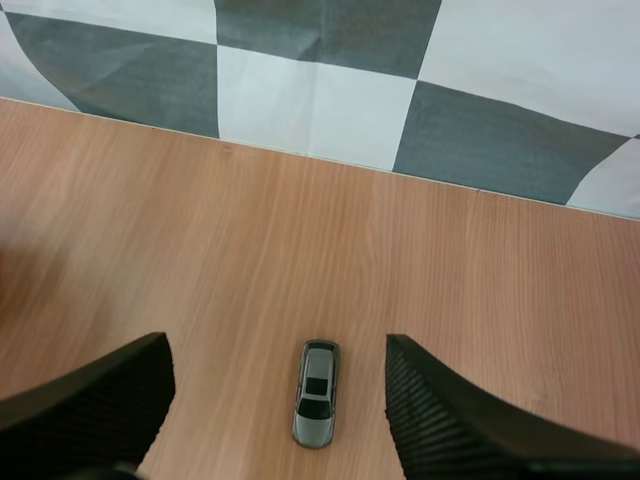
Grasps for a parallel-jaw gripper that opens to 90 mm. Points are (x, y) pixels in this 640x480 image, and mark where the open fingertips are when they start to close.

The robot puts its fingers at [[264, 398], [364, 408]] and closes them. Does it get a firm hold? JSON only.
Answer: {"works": true}

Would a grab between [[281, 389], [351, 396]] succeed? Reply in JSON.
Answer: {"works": true}

